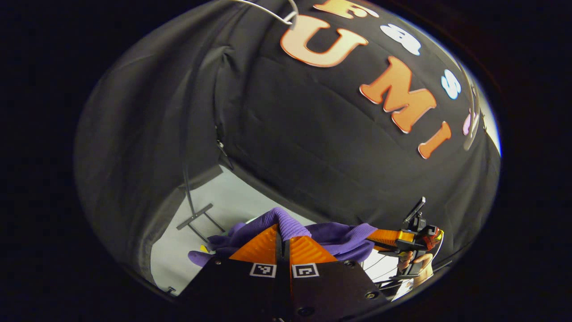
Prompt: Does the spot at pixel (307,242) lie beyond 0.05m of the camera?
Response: yes

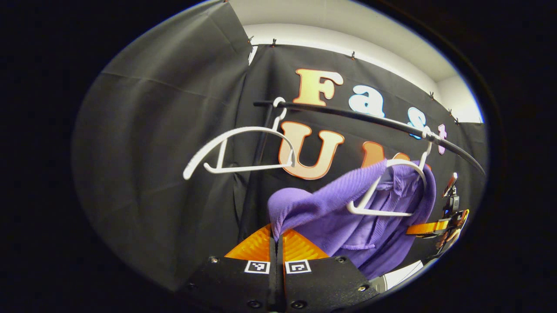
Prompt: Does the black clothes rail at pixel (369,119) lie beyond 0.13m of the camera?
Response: yes

